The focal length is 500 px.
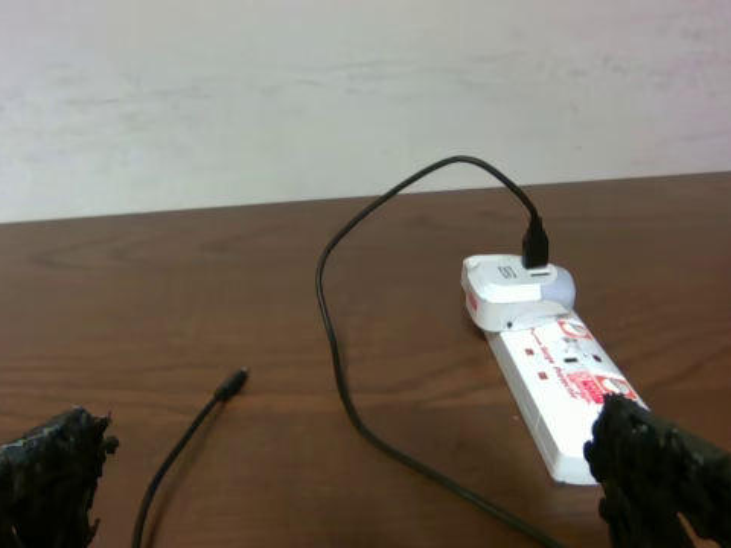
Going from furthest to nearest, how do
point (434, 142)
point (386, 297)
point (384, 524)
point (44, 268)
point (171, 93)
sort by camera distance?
point (434, 142)
point (171, 93)
point (44, 268)
point (386, 297)
point (384, 524)

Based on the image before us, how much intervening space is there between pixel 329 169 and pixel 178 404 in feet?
1.179

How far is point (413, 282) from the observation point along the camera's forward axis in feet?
1.479

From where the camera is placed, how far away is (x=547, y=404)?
294 millimetres

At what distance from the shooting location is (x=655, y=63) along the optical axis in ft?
1.887

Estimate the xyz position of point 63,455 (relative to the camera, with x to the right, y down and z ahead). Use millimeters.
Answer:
(-50, 30, 78)

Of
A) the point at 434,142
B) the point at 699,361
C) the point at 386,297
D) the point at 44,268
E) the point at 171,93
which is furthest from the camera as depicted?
the point at 434,142

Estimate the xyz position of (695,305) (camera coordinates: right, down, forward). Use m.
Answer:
(0.263, 0.025, 0.410)

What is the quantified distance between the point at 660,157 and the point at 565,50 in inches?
7.51

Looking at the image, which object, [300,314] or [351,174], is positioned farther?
[351,174]

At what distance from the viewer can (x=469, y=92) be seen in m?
0.574

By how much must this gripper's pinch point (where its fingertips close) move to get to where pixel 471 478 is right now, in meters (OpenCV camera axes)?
(0.065, 0.079, 0.183)

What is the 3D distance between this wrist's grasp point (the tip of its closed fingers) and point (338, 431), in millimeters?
223

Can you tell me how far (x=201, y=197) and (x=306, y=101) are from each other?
0.578 ft

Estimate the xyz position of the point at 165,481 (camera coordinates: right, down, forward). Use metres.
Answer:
(-0.116, 0.120, 0.278)

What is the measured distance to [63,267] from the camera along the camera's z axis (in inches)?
19.60

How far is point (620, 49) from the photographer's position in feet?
1.854

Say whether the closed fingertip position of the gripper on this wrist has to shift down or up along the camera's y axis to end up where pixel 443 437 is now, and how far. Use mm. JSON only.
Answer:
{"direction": "down", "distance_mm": 64}

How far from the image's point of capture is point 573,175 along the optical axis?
63.7cm

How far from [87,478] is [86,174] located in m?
0.589

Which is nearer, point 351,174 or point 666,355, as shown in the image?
point 666,355

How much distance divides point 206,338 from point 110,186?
312 millimetres

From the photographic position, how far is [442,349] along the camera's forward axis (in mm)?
373

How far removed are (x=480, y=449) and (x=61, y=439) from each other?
25.6cm

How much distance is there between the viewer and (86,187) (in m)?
0.584

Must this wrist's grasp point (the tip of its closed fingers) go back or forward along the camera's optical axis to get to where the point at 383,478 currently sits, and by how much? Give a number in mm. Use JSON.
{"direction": "forward", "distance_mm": 184}

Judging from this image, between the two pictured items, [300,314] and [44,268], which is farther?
[44,268]
